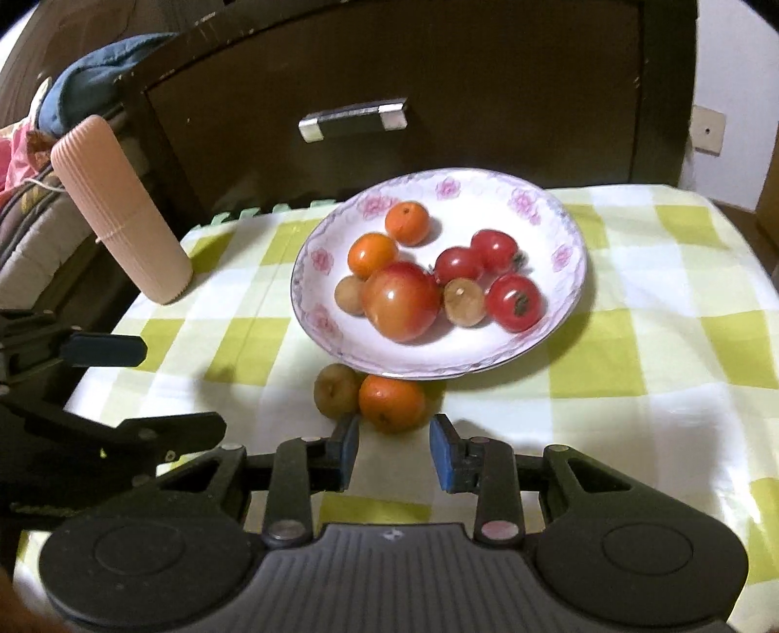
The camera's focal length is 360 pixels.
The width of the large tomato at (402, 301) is 1.6 inches.
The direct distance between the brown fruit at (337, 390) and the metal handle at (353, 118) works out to 8.3 inches.
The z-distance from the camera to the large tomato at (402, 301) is 7.4 inches.
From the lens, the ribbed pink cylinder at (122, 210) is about 8.7 inches away.
